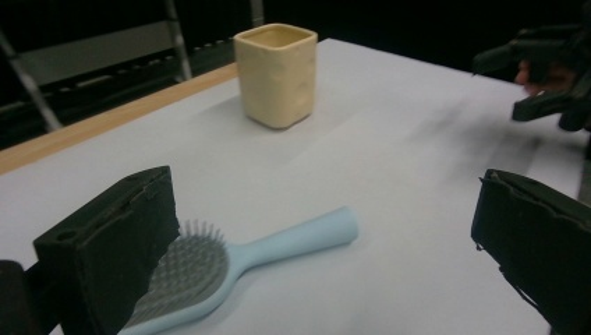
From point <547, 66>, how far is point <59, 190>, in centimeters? I get 54.9 centimeters.
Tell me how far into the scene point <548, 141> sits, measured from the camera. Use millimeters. 385 millimeters from the camera.
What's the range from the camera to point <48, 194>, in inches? Looks like 12.6 inches.
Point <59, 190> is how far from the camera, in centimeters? Somewhere near 32.5 centimeters.
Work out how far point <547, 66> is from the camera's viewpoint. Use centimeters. It's 32.9 centimeters away.
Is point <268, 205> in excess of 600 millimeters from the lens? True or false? false
